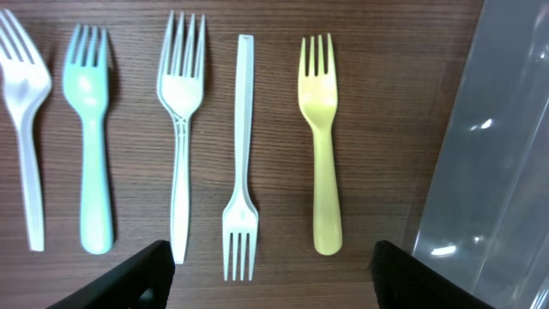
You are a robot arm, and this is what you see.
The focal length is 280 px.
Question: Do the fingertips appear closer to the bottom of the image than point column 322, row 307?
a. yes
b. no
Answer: b. no

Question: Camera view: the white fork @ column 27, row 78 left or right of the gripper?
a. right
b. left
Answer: b. left

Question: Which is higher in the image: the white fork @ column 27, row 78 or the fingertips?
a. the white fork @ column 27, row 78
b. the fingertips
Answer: a. the white fork @ column 27, row 78

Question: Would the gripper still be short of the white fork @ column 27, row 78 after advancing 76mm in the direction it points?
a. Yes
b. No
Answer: a. Yes

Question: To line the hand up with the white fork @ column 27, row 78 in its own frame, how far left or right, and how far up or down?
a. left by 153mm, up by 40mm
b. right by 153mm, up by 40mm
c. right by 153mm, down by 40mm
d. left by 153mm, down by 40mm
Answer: a. left by 153mm, up by 40mm

